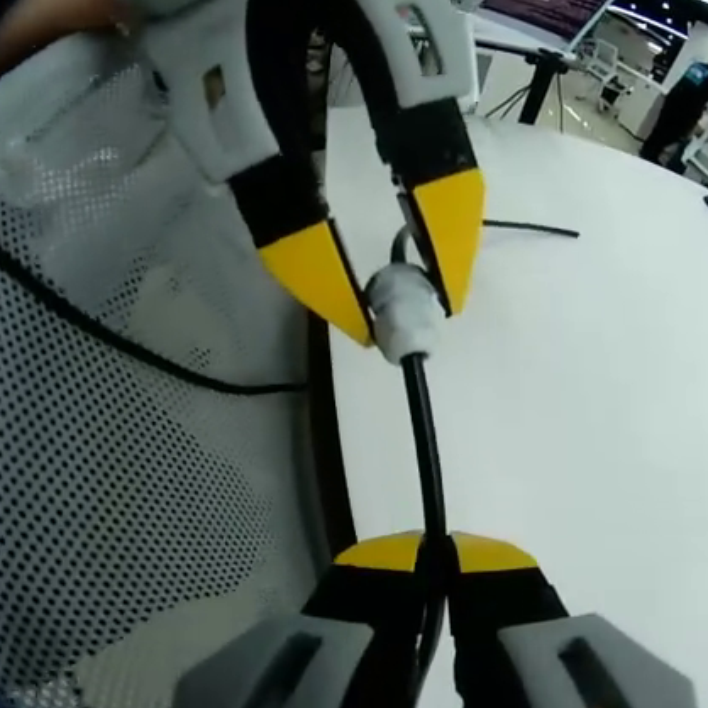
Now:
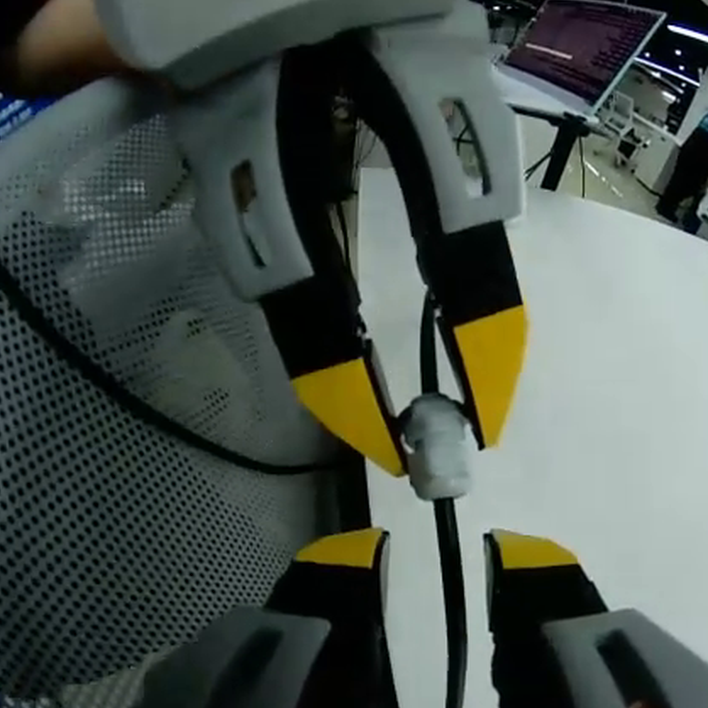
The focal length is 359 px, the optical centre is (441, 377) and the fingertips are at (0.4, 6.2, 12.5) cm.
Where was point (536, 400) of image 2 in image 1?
[507, 326]
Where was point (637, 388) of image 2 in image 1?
[617, 314]
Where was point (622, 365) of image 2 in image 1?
[600, 290]
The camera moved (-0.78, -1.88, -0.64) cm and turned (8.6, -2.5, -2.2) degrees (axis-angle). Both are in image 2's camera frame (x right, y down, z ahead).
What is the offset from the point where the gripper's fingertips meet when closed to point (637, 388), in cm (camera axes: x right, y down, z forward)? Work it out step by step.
Match in image 1: (617, 314)
Lens distortion: too large to triangulate
Depth by eye ≈ 30.4 cm
Right of the camera ≈ 18.6 cm
Down from the camera ≈ 1.1 cm
From the fingertips = (right, down, depth) - fingertips = (18.6, 1.1, 30.4) - (0.4, 6.2, 12.5) = (18.2, -5.1, 17.9) cm
Would closing now pinch that exact spot? no
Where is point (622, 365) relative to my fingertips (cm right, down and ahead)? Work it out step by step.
Match in image 1: (600, 290)
Lens distortion: too large to triangulate
Depth by eye ≈ 31.8 cm
Right of the camera ≈ 17.6 cm
Down from the camera ≈ -1.2 cm
From the fingertips = (right, down, depth) - fingertips = (17.6, -1.2, 31.8) - (0.4, 6.2, 12.5) = (17.2, -7.4, 19.3) cm
Would closing now pinch that exact spot? no
